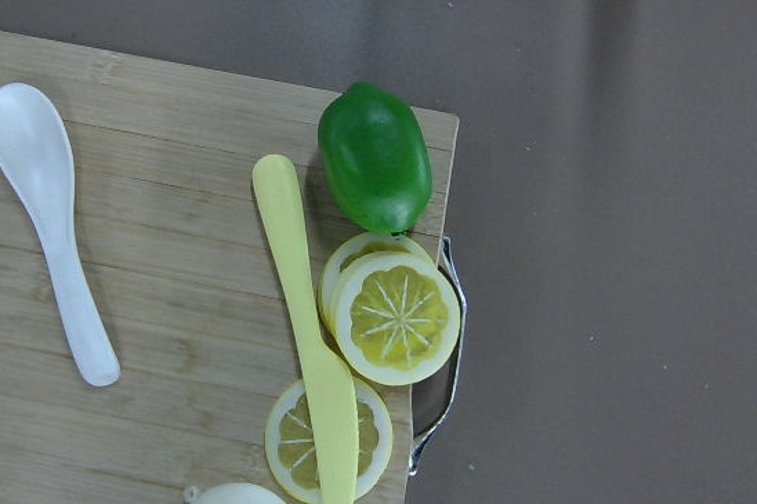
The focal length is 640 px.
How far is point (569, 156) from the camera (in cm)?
34.3
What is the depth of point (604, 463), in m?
0.313
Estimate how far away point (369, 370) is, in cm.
29.0
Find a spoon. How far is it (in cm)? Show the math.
Location: (28, 138)
Opposite edges: (10, 85), (109, 382)
Apparent span = √((109 − 10)² + (382 − 85)²) = 313 px
Actual span ≈ 15.1 cm
Depth = focal length × actual span ÷ apparent span = 640 × 15.1 ÷ 313 = 30.9 cm
